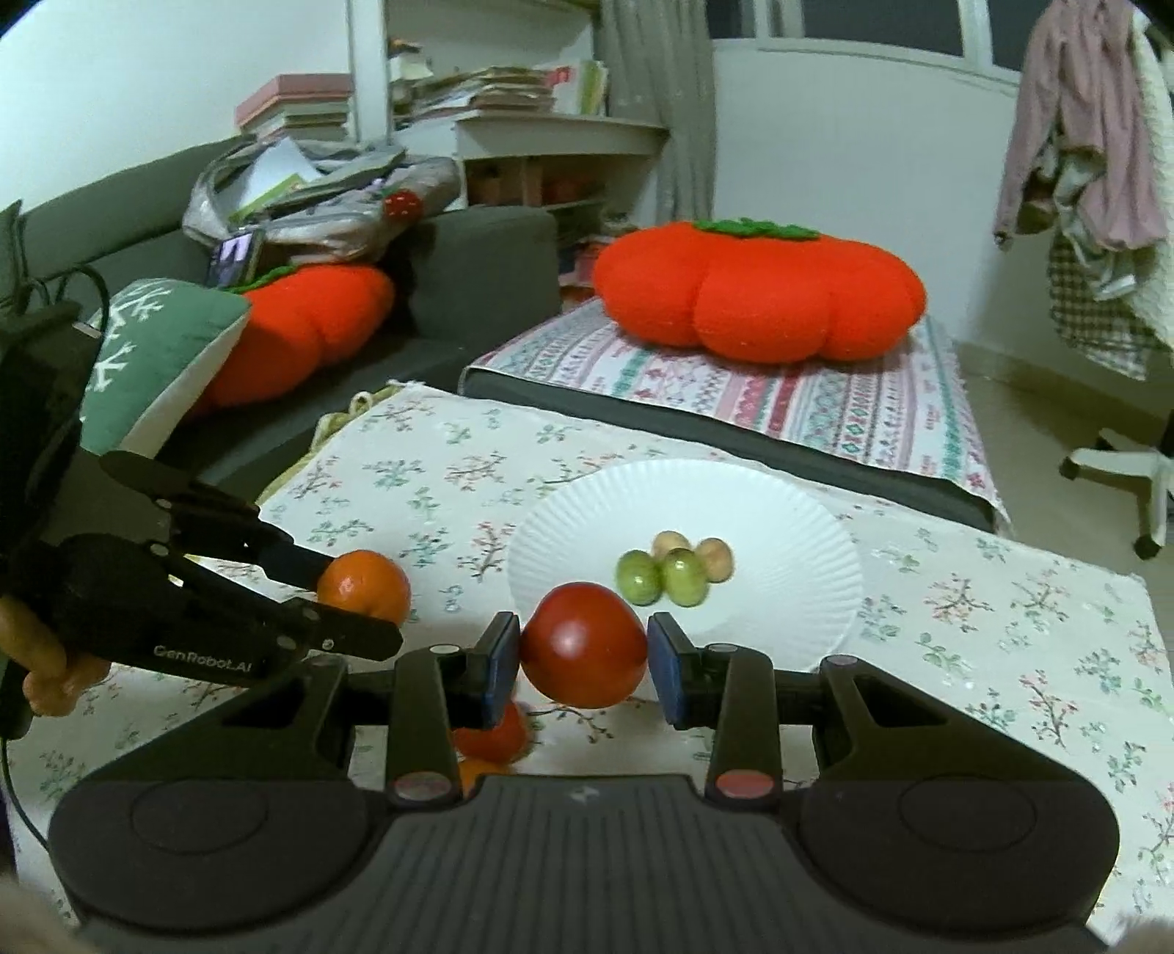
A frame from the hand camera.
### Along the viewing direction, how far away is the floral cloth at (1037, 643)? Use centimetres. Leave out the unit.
27.2

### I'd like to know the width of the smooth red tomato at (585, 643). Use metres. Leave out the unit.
0.034

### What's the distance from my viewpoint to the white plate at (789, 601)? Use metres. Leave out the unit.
0.304

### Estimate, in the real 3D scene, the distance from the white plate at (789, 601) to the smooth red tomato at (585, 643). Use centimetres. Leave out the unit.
20.7

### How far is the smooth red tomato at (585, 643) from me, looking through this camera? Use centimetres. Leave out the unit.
13.8

